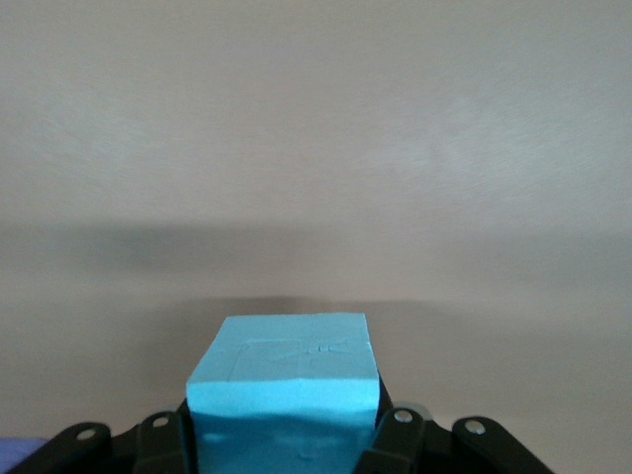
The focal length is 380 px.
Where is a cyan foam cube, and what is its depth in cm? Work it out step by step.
Position in the image: (283, 387)
Opposite edges: (187, 393), (378, 393)
Span in the image = 378 - 187 = 191 px
True span ≈ 6.1 cm
Distance = focal length * true span / span in the image = 380 * 6.1 / 191 = 12.1 cm
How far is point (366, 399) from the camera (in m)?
0.122
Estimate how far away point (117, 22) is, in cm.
22.2
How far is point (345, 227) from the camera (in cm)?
23.0
